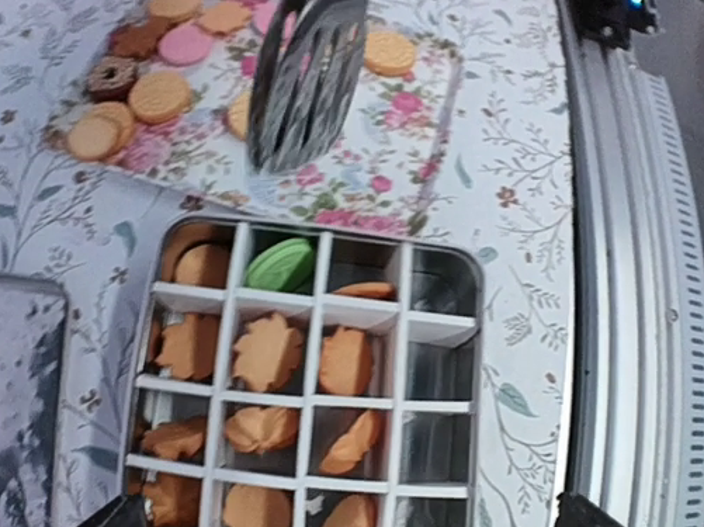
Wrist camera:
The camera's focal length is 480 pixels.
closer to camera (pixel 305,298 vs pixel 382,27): pixel 305,298
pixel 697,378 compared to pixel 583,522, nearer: pixel 583,522
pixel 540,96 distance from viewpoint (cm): 39
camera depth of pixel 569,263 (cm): 33
